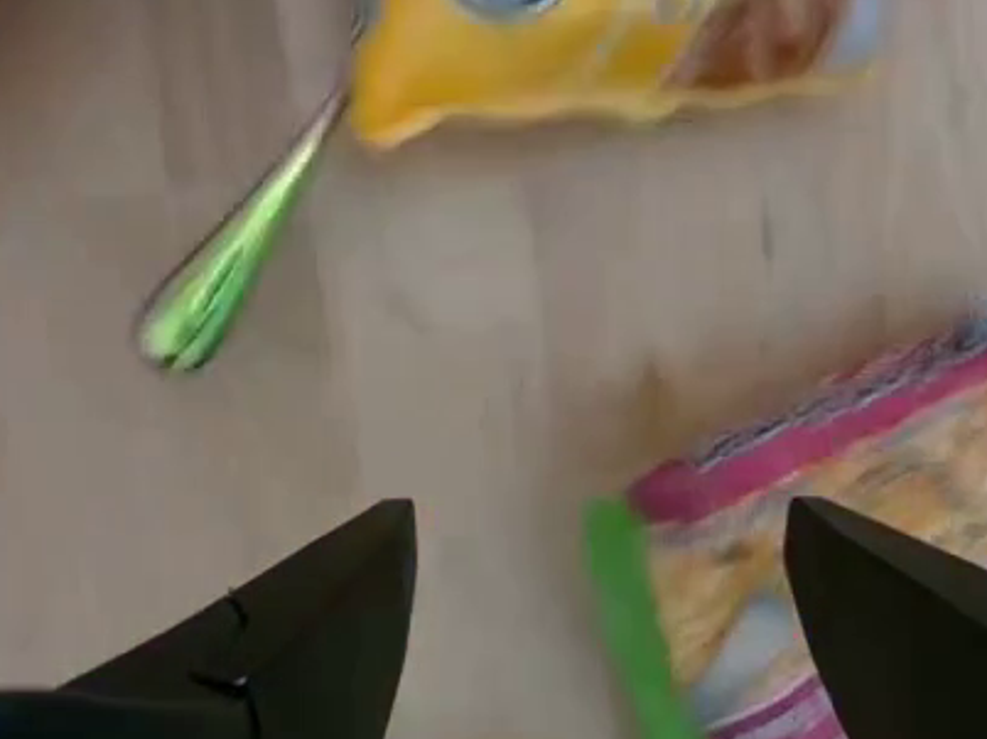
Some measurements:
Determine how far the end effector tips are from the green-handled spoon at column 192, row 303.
0.091 m
